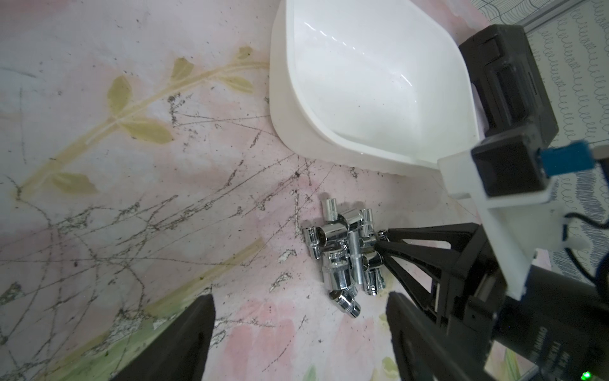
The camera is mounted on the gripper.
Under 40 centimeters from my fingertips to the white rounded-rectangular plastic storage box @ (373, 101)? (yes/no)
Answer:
Yes
